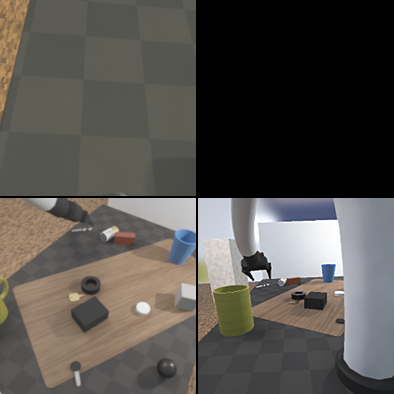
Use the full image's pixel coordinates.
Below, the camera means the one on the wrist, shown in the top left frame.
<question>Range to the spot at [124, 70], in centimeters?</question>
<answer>Around 18.1 centimeters.</answer>
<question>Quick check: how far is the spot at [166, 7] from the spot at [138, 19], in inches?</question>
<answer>Looks like 1.2 inches.</answer>
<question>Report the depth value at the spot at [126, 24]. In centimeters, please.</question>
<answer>Looks like 20.9 centimeters.</answer>
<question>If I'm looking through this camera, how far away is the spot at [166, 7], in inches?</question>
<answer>About 8.9 inches.</answer>
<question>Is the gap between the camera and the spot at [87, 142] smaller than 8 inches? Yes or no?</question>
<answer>yes</answer>
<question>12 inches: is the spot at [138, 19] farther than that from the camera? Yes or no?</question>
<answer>no</answer>
